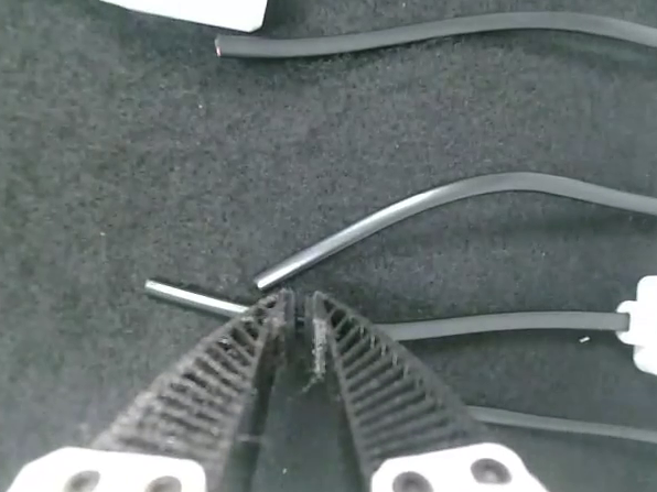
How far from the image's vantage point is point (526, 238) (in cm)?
15.4

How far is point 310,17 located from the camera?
0.486 ft

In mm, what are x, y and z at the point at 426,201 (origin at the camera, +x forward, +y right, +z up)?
(148, 29, 13)

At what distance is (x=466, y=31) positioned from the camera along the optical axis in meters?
0.150

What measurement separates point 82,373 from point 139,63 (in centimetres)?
8.9

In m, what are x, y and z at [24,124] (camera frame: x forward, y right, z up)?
(0.141, -0.085, 0.034)

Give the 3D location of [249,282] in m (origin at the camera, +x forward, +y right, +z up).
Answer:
(0.145, -0.023, -0.011)

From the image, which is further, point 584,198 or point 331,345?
point 584,198

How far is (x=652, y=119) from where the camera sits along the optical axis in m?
0.158

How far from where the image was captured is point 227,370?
98 millimetres

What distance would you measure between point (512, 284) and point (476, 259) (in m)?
0.014

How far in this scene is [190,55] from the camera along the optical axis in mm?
145

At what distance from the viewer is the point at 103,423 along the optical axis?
0.140 m

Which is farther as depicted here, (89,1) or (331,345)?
(89,1)

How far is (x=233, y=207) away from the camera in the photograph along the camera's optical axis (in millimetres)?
145

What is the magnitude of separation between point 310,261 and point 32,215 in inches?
3.07

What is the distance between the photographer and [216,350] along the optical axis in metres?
0.103

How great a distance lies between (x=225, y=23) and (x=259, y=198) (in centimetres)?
5.1

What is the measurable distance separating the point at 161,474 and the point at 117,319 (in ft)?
0.250

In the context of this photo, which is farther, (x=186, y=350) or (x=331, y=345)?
(x=186, y=350)

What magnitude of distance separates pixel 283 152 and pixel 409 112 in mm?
40
